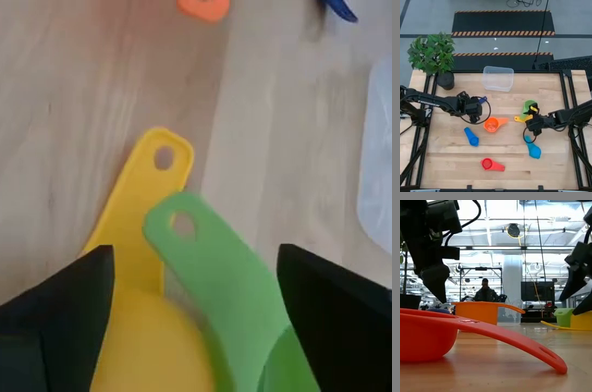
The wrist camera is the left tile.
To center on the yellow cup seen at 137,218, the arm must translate left.
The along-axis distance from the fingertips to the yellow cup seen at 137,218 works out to 3.7 cm.
